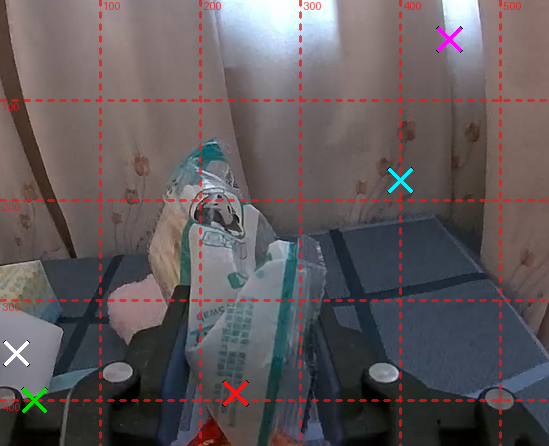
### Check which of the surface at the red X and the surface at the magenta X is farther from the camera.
the surface at the magenta X

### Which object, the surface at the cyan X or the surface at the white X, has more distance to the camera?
the surface at the cyan X

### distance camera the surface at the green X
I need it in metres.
approx. 0.069 m

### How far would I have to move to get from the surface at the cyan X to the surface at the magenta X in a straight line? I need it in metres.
approx. 0.135 m

